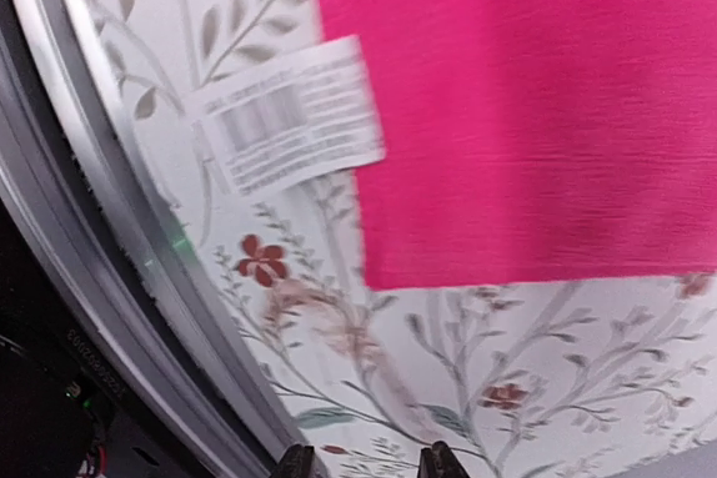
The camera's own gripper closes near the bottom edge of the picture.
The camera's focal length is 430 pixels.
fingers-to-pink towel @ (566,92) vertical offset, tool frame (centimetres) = 8.2 up
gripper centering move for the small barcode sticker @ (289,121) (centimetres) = 1.6 to the left, 7.4 up
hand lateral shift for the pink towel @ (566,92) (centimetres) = 4.0 to the right
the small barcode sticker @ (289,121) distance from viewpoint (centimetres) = 8.3
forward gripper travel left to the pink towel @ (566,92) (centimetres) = 1.9
